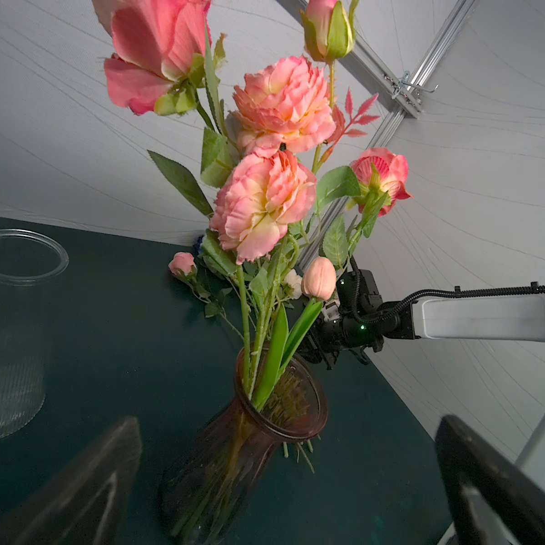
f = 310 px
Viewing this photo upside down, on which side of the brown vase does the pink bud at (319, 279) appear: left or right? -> Left.
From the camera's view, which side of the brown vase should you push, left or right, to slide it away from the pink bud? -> Right.
